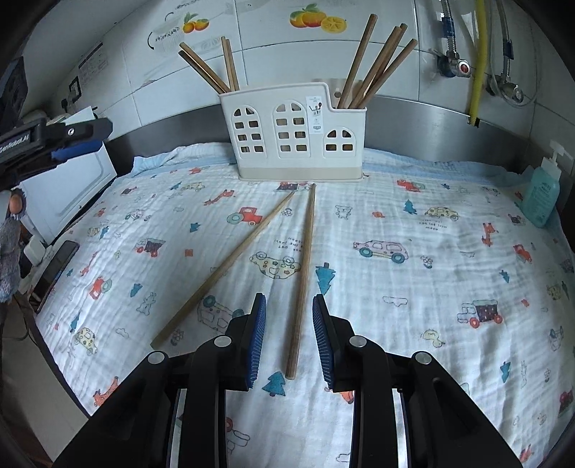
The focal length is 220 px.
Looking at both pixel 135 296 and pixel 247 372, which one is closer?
pixel 247 372

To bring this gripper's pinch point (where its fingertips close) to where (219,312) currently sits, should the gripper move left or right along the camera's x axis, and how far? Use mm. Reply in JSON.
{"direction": "left", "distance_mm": 58}

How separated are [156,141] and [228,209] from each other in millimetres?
373

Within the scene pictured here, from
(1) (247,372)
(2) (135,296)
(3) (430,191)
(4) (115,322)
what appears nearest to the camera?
(1) (247,372)

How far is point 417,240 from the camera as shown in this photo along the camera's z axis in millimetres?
207

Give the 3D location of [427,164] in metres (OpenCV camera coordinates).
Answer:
(0.262, -0.149, 0.332)

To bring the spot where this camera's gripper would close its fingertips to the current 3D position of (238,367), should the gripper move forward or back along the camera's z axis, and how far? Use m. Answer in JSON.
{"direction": "back", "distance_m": 0.061}

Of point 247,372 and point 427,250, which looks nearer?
point 247,372

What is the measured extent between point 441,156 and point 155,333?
20.63 inches

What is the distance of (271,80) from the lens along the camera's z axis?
1.107 ft

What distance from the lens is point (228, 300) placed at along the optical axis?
0.602 ft

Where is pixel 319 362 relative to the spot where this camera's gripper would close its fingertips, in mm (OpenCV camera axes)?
(22, 46, 10)

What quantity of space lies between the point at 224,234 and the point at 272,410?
189 mm

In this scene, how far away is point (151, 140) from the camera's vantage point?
0.447m

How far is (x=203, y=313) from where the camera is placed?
0.576 feet

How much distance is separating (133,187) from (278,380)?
489 millimetres

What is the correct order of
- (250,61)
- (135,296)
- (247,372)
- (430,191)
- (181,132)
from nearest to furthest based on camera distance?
(247,372), (135,296), (430,191), (250,61), (181,132)

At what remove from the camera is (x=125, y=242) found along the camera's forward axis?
262 millimetres

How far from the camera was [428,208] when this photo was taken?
0.790 ft

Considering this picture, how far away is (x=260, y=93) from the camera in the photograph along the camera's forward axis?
8.91 inches

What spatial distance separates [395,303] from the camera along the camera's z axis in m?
0.163

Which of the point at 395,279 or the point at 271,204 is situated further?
the point at 271,204

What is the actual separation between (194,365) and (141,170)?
1.902 feet

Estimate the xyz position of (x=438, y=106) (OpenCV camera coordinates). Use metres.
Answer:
(0.288, -0.263, 0.283)

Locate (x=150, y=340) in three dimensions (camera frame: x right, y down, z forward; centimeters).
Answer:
(-12.2, 8.6, 15.8)

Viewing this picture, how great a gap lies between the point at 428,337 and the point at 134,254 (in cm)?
33.5

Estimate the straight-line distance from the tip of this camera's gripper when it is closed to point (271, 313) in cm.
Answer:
4.7
